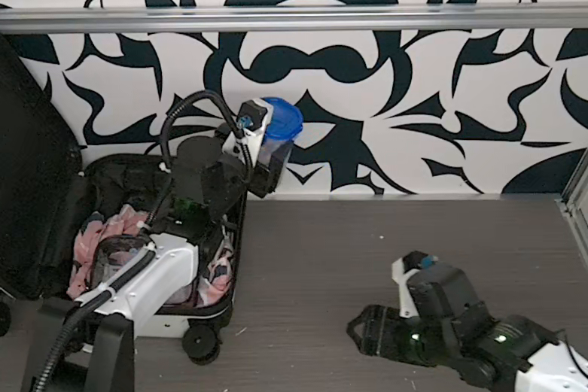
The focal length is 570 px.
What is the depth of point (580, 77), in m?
1.063
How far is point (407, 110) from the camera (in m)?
1.132
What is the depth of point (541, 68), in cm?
105.8
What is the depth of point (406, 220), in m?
1.273
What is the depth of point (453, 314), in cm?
62.2
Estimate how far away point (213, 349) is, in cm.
96.9
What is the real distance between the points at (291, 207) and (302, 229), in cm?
5.5
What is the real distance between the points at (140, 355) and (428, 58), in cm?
74.7
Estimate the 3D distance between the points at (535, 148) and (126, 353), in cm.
100.9
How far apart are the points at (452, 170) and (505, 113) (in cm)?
16.5
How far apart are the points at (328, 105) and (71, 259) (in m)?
0.566
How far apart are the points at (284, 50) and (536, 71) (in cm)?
47.4
